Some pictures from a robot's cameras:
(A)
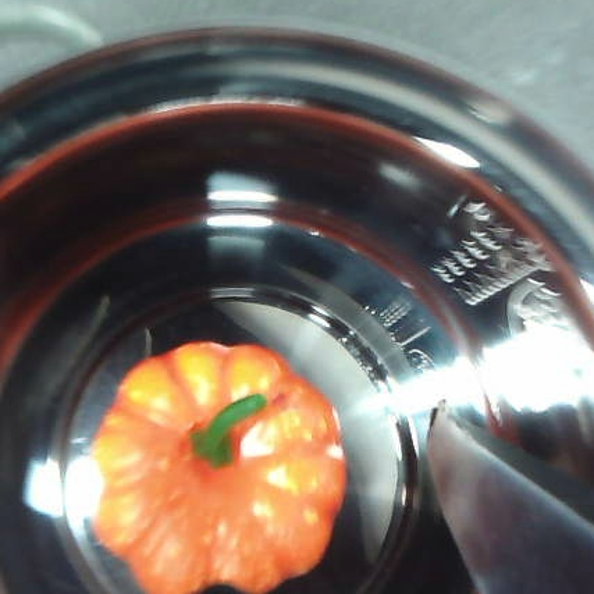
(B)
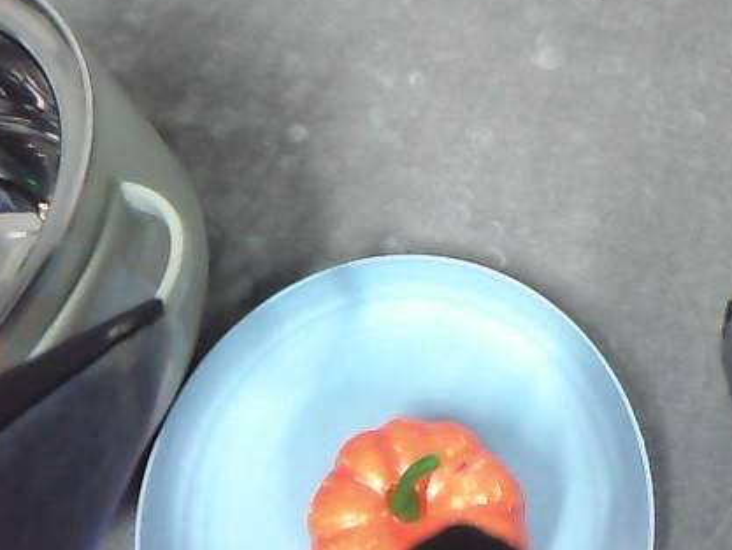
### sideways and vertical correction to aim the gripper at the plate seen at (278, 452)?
left 74 millimetres, down 166 millimetres

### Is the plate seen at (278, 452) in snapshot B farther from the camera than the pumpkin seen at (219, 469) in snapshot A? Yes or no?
yes

